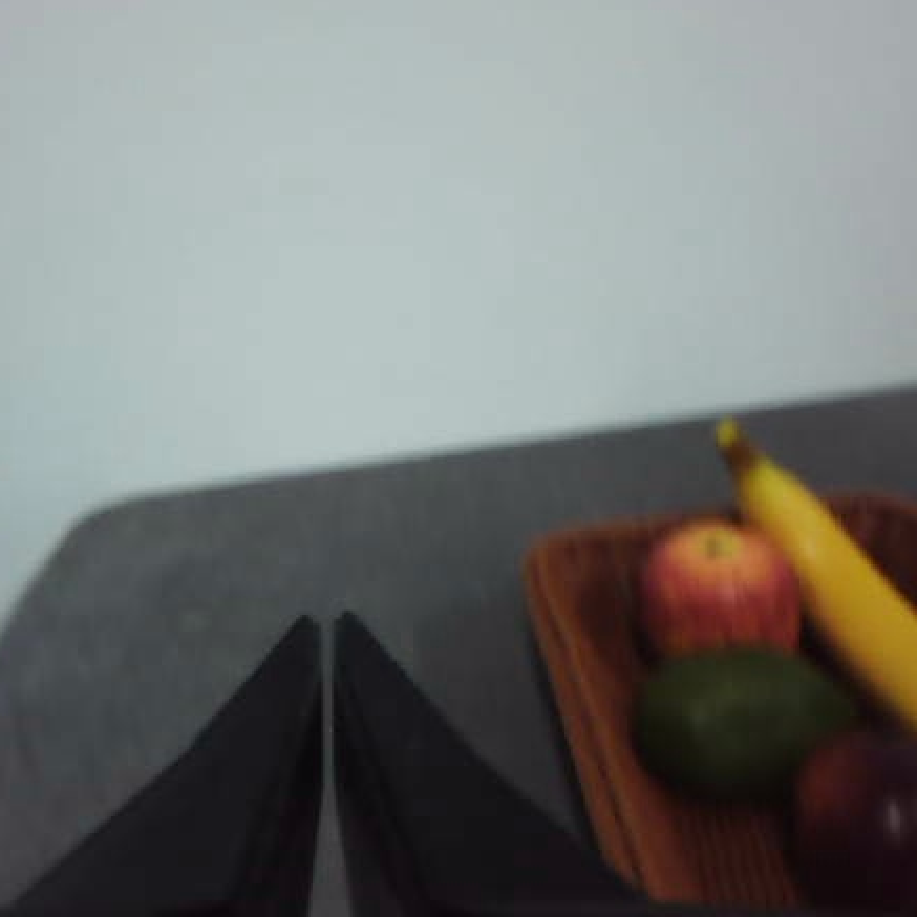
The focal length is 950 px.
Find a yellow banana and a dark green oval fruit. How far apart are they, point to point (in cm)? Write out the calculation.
Yellow banana: pixel (869, 624), depth ≈ 39.1 cm
Dark green oval fruit: pixel (729, 722), depth ≈ 35.1 cm
Difference across the image ≈ 7.9 cm
Depth difference = 39.1 - 35.1 = 4.0 cm
Distance = √(difference across the image² + depth difference²) = √(7.9² + 4.0²) = 8.9 cm
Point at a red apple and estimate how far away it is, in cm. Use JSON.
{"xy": [716, 582], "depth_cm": 40.5}
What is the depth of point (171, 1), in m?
0.65
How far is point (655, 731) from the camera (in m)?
0.36
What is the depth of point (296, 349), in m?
0.73
